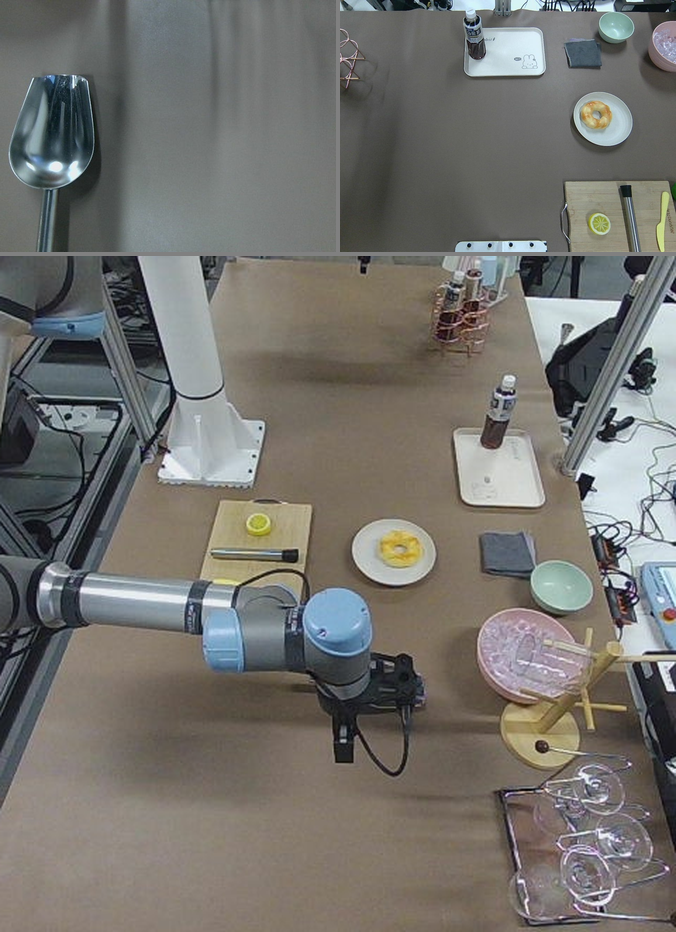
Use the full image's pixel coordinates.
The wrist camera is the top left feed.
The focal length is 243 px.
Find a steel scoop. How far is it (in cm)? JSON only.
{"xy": [53, 136], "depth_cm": 29.5}
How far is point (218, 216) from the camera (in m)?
0.326
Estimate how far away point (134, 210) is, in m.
0.322
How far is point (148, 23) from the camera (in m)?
0.335
